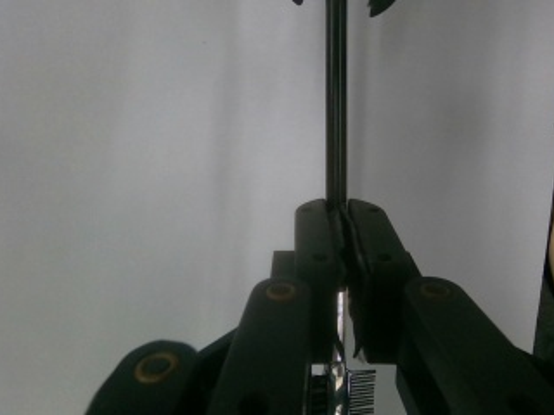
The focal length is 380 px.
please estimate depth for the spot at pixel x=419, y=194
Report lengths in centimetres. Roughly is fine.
17 centimetres
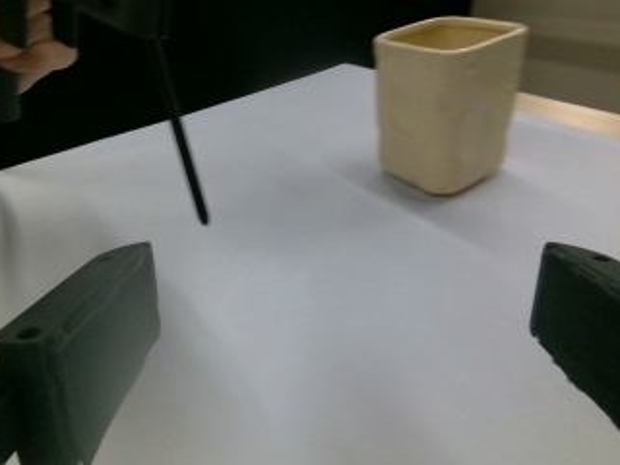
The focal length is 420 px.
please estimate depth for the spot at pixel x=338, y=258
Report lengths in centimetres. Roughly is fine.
28 centimetres
